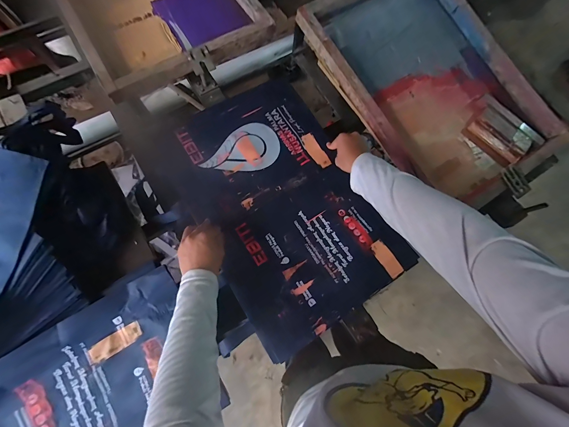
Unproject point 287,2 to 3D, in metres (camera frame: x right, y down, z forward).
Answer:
(0.009, -0.665, 0.814)

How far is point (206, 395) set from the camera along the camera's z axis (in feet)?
1.120

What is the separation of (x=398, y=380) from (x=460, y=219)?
0.250 metres

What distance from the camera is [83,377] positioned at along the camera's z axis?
1.625 feet

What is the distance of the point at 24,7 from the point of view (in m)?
1.596

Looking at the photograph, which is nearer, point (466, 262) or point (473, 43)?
point (466, 262)

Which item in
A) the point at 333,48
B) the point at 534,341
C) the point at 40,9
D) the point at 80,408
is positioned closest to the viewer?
the point at 534,341

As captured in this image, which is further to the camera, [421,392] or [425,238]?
[425,238]

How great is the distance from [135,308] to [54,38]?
185.3 centimetres

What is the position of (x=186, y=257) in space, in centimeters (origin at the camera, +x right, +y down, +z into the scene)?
(-18.3, 8.2, 48.6)

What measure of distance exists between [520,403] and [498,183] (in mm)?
577

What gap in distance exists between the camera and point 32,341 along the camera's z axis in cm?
46.3

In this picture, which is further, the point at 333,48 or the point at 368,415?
the point at 333,48

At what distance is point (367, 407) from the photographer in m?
0.327

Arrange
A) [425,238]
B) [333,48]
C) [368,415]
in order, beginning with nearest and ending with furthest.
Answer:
[368,415] → [425,238] → [333,48]

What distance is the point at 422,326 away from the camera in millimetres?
1428

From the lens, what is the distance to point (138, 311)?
52.6 centimetres

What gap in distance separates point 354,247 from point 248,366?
3.551 feet

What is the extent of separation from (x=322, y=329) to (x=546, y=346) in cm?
36.1

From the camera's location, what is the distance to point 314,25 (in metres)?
0.645

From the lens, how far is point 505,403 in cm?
23.8

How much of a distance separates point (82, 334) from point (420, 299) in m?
1.458

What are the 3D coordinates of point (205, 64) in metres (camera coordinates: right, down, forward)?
(-0.196, -0.366, 0.638)
